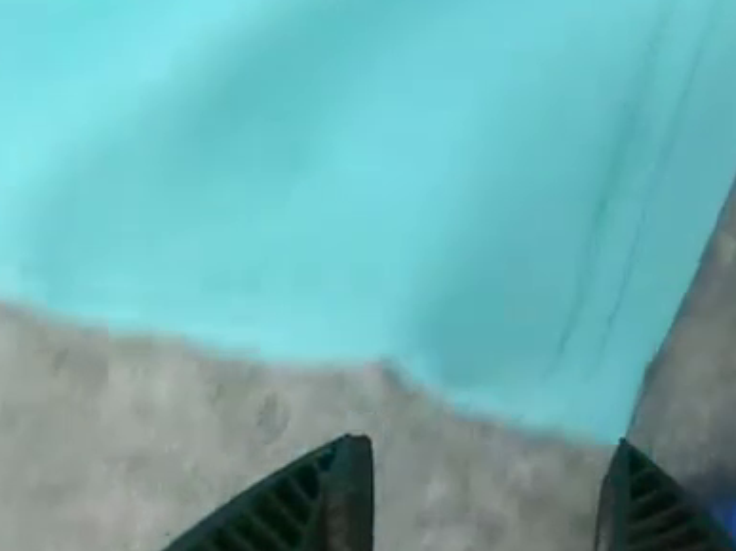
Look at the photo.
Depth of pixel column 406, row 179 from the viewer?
~15 centimetres
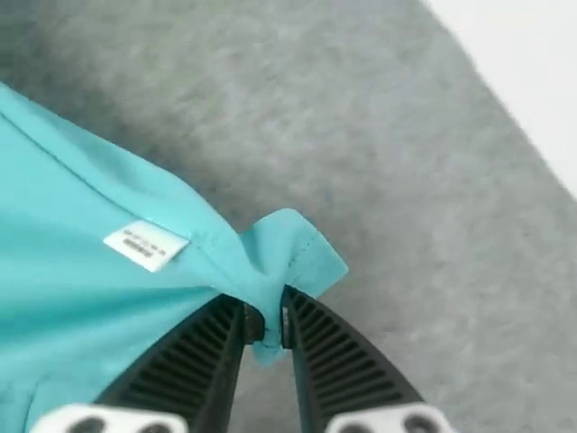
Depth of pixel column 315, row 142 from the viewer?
~26 centimetres
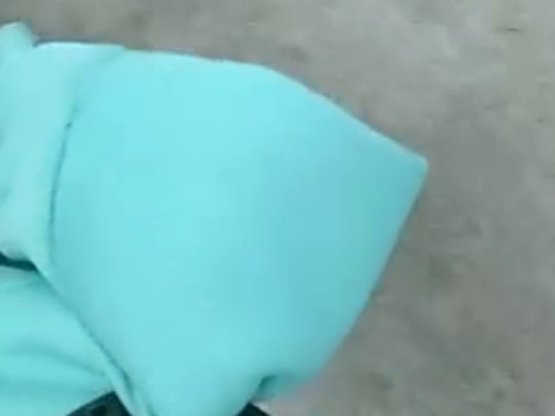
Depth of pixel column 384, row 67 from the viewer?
~34 centimetres
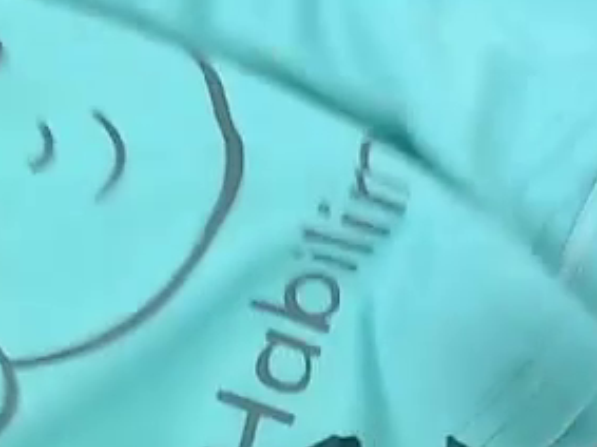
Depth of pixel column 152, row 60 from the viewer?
~22 centimetres
